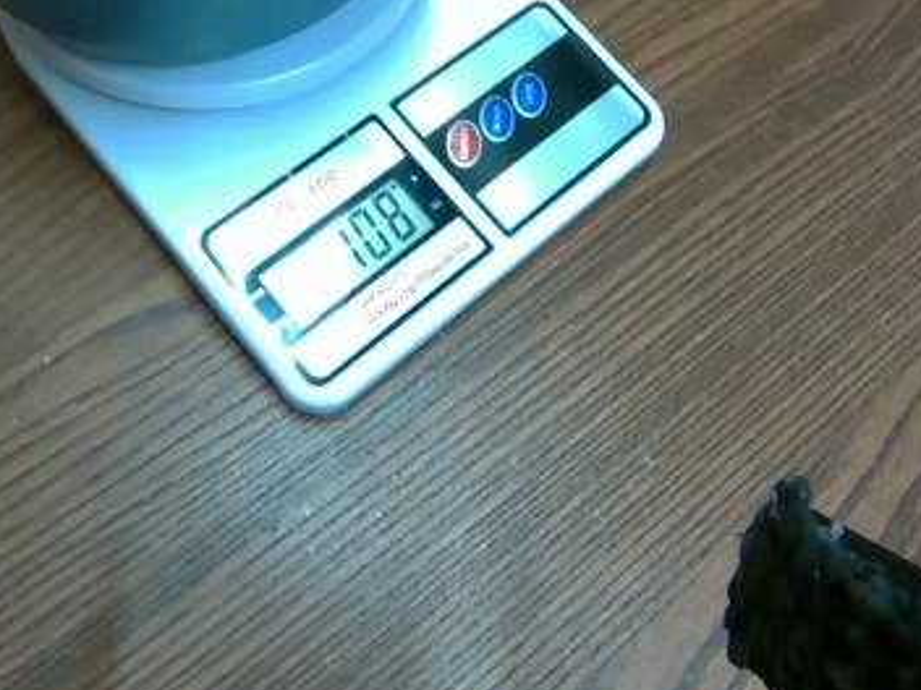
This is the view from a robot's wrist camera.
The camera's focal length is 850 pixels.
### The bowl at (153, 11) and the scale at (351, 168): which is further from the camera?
The scale

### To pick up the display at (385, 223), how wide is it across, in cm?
2.1cm

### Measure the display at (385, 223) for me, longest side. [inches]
2.0in

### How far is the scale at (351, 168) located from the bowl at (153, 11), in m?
0.079m

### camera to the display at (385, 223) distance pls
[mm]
250mm

